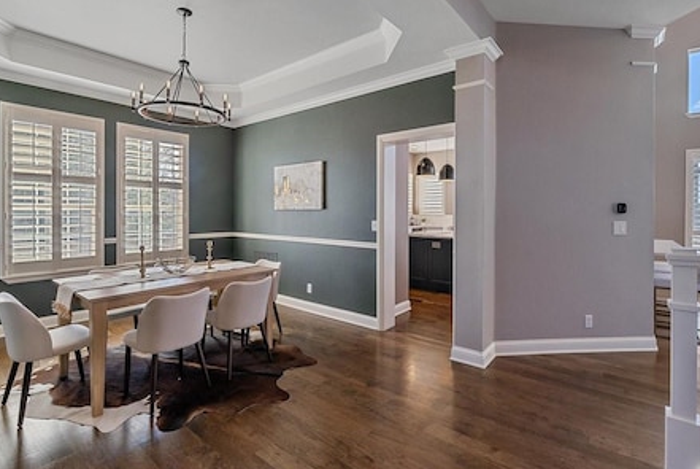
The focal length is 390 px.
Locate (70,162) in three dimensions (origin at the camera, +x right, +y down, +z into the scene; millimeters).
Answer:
(-3251, -844, 4397)

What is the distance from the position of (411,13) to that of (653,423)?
122 inches

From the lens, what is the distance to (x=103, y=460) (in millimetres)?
2147

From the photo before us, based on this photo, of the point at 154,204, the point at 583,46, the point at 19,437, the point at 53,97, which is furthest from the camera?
the point at 154,204

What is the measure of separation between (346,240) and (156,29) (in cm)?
296

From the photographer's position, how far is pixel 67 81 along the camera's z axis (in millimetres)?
4169

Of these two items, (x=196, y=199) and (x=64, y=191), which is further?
(x=196, y=199)

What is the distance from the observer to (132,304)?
272 centimetres

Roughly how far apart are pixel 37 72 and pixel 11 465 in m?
3.70

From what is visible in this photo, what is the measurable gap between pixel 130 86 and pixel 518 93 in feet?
14.1

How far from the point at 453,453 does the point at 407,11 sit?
2.83 metres

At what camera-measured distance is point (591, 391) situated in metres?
2.93

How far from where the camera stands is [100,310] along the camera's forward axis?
8.36 ft

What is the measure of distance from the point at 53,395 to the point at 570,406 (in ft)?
12.0

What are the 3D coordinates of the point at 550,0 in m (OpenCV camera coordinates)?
(1.61, -1.89, 3.02)

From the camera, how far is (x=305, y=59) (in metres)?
4.38

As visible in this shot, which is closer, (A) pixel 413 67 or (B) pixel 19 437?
(B) pixel 19 437

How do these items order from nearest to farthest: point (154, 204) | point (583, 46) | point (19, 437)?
point (19, 437), point (583, 46), point (154, 204)

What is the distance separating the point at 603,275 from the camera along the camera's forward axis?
3.64 meters

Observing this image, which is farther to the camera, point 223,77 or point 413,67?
point 223,77

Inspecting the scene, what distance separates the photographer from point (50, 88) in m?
4.19

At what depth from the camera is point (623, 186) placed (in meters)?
3.56

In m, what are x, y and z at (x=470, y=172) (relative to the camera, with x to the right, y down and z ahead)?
(1.06, -0.56, 3.38)
